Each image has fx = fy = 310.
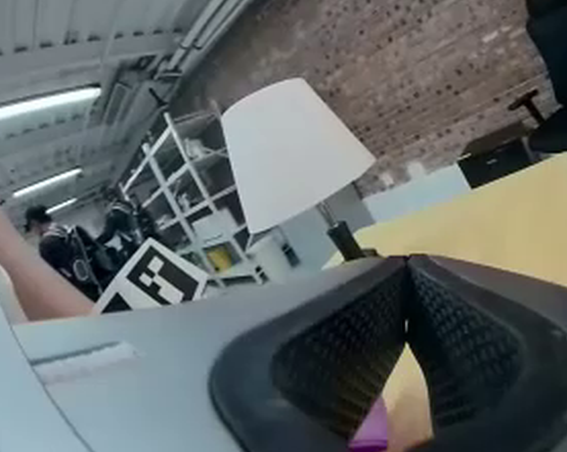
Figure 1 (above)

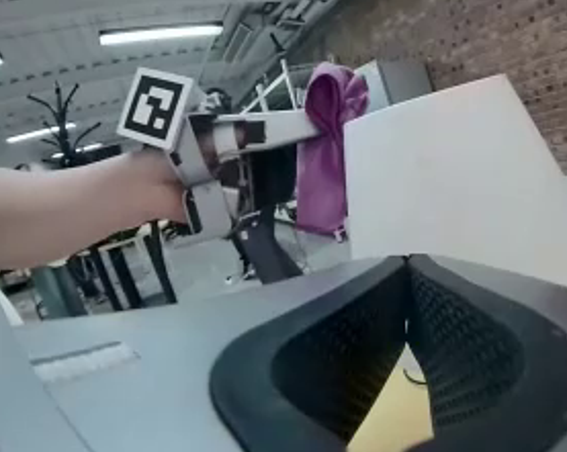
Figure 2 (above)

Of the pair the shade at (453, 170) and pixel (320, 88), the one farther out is pixel (320, 88).
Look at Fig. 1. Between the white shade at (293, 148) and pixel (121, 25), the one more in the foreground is the white shade at (293, 148).
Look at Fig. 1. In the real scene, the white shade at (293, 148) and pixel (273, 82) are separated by 2.73 meters, point to point.
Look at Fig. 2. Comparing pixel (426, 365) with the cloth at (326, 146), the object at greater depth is the cloth at (326, 146).
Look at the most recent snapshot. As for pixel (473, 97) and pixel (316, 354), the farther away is pixel (473, 97).
